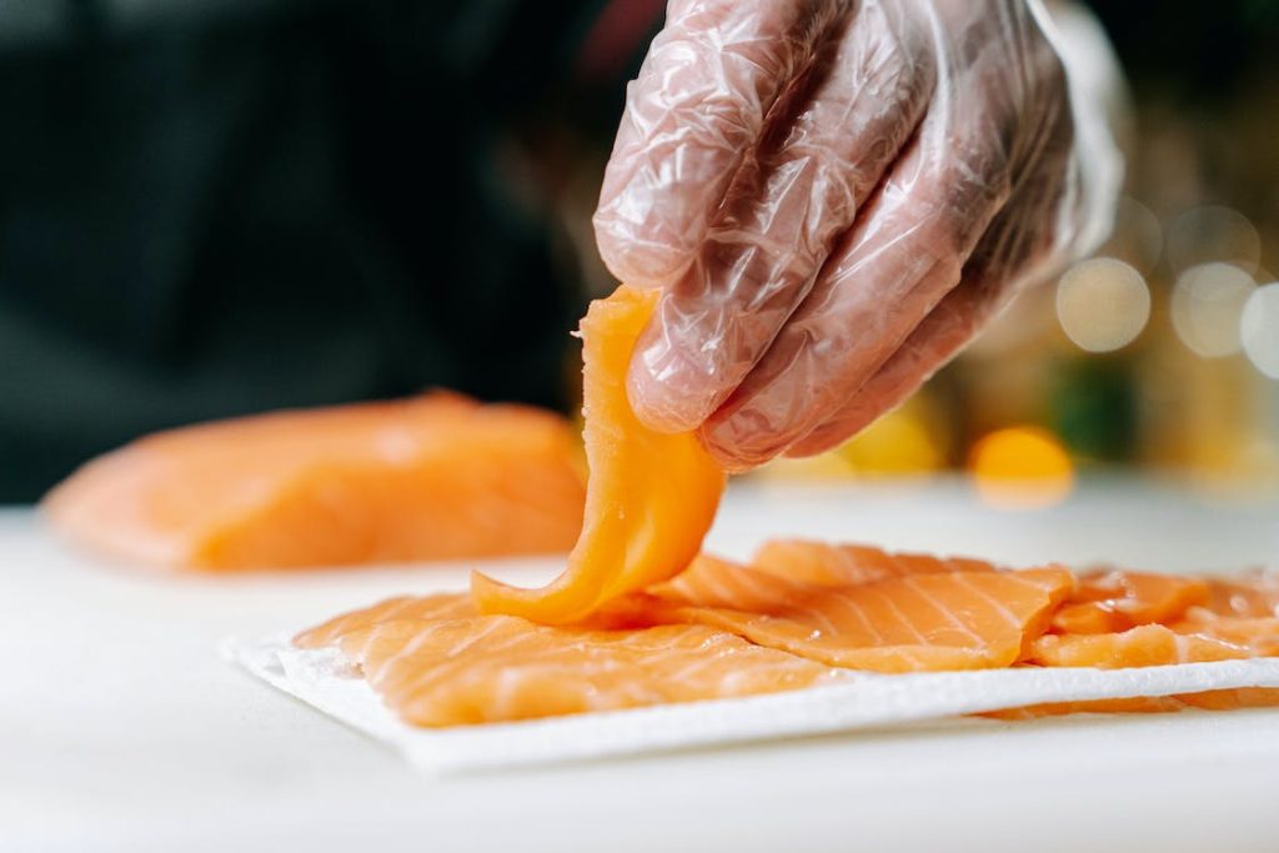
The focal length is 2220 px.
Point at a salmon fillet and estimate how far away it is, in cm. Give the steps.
Location: (331, 488)
Opposite edges: (44, 508), (577, 473)
Size in pixels = sqrt((577 - 44)^2 + (508 - 473)^2) = 534 px
Physical size: about 14.5 cm
Depth = focal length * physical size / size in pixels = 2220 * 14.5 / 534 = 60.3 cm
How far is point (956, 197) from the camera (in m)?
0.435
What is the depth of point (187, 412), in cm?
73.7
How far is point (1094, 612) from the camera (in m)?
0.407
